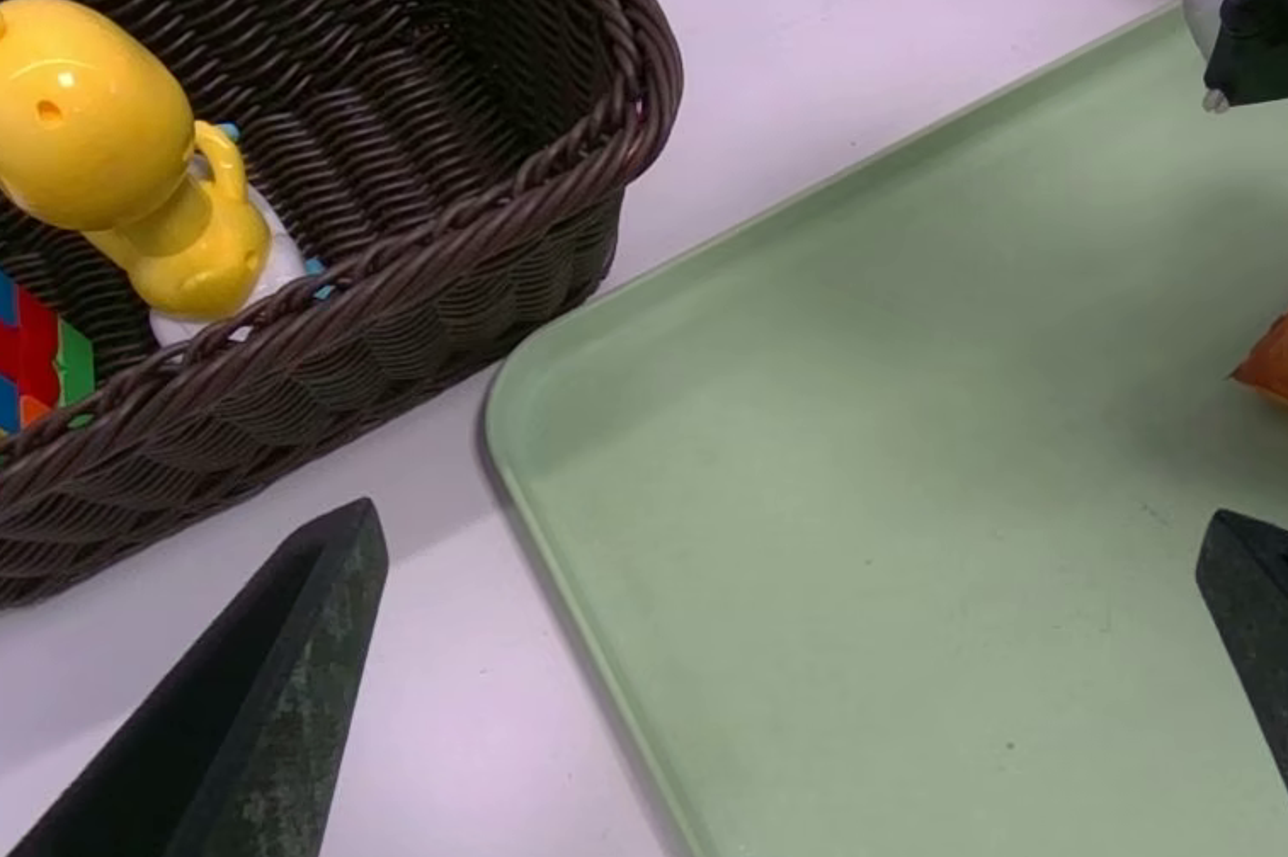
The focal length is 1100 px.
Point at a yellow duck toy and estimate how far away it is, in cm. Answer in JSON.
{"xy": [87, 133], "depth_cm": 26.0}
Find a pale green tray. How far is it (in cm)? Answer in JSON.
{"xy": [873, 448], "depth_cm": 33.2}
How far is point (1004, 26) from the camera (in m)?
0.39
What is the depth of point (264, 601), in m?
0.10
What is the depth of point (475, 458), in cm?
35.4
